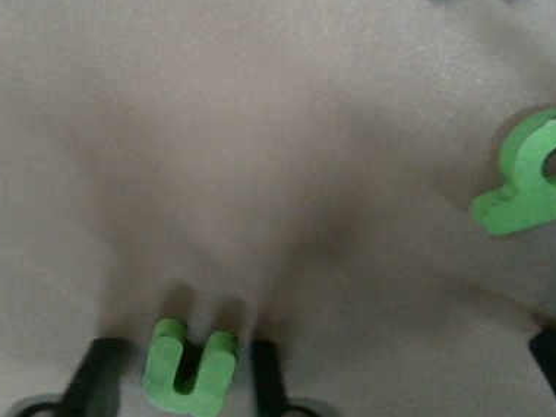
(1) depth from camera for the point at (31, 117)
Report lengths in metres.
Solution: Approximately 0.129 metres
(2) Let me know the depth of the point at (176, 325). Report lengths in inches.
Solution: Approximately 5.9 inches
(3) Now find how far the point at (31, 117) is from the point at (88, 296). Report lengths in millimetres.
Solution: Approximately 50 millimetres
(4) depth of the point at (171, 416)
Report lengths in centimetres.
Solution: Approximately 16.5 centimetres
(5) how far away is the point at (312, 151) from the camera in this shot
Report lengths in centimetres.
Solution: Approximately 13.6 centimetres
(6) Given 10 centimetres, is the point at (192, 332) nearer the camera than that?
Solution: No
